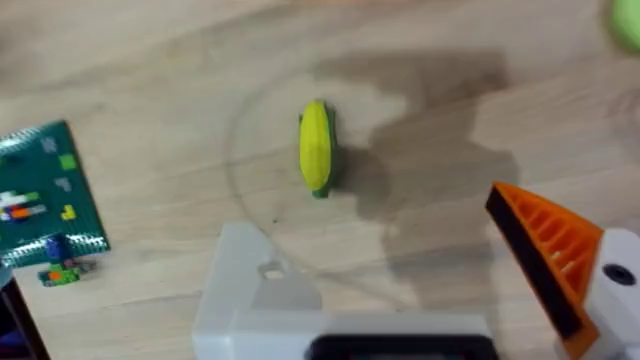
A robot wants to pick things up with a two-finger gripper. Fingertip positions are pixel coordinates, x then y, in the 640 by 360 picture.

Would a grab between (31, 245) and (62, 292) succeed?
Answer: Yes

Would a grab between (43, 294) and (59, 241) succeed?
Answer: No

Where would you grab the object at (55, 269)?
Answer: [[54, 225], [73, 288]]

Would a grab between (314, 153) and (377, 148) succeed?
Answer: No

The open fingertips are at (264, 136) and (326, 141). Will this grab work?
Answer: No

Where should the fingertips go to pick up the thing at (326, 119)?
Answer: [[292, 149], [349, 148]]

